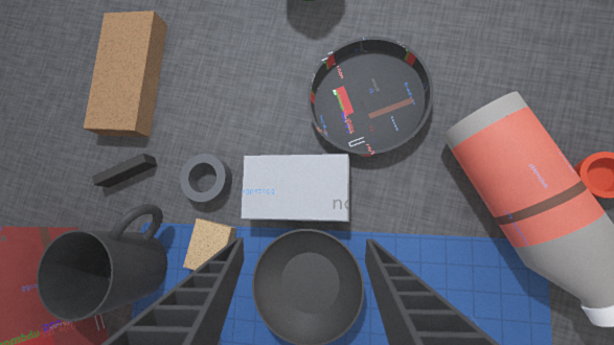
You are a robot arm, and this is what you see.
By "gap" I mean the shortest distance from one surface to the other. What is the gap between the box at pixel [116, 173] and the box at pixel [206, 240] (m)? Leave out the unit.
0.086
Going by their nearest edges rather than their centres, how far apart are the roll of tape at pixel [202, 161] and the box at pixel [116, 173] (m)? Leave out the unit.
0.043
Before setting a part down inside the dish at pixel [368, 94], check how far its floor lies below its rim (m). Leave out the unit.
0.016
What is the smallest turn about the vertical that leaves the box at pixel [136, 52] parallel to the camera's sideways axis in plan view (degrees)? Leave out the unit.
85
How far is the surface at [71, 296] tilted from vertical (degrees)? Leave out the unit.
1
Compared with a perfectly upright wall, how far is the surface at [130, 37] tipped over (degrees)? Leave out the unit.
90
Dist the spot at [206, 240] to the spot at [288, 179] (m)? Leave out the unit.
0.108
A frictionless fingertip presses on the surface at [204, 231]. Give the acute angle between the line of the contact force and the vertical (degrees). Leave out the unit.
0
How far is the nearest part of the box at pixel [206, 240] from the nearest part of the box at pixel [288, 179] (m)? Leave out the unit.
0.018
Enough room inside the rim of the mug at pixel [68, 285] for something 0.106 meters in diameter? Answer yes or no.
no
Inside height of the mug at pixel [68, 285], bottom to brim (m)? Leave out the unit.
0.075
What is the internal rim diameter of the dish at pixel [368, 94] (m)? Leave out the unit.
0.114
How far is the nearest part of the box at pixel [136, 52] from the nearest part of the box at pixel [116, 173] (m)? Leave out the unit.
0.026
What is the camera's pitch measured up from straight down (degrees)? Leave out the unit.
14
